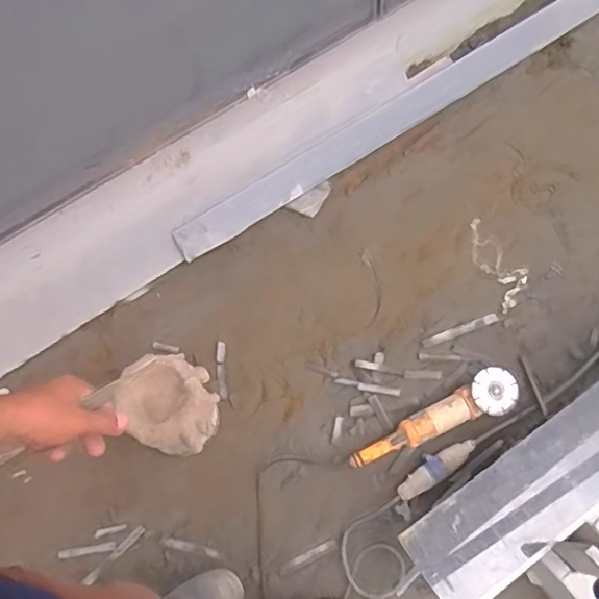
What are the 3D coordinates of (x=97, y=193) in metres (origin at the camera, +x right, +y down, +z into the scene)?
(-0.477, -0.251, 1.430)

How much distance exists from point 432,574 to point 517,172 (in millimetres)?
1074

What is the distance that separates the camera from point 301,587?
3.941ft

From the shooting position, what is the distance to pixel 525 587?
3.758 feet

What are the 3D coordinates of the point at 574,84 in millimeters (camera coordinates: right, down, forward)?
(800, -624, 1705)

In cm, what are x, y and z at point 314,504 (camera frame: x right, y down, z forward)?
(3.2, 44.5, 126.7)

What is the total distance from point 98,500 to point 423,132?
125.0cm

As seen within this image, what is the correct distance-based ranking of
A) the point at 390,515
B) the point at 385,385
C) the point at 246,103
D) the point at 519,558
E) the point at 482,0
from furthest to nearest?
the point at 482,0, the point at 246,103, the point at 385,385, the point at 390,515, the point at 519,558

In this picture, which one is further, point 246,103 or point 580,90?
point 580,90

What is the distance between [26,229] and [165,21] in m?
0.635

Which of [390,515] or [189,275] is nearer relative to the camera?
[390,515]

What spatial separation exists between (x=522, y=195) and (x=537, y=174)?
0.271 feet

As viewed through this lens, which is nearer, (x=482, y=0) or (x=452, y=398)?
(x=452, y=398)

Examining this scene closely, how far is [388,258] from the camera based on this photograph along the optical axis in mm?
1522

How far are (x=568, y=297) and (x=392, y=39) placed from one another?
0.846 meters

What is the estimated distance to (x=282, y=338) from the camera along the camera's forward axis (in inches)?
56.92

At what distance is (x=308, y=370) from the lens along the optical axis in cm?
141.0

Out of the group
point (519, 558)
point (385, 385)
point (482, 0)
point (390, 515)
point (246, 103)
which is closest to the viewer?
point (519, 558)

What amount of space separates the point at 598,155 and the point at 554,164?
4.86 inches

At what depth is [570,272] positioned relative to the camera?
4.798 ft

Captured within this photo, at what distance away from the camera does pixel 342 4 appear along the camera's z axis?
1.594 meters

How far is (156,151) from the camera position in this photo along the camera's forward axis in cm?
145.5

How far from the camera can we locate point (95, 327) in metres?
1.484
